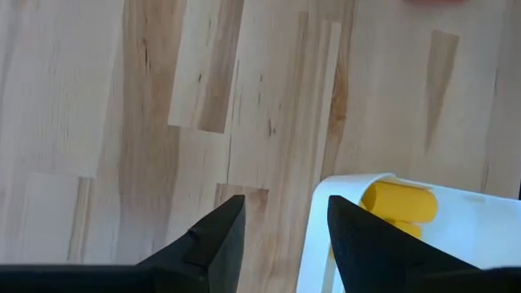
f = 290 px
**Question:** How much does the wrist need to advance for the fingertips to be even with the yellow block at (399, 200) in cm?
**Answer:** around 11.3 centimetres

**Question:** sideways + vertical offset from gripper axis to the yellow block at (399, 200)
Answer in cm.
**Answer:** 9.9 centimetres right / 5.6 centimetres down

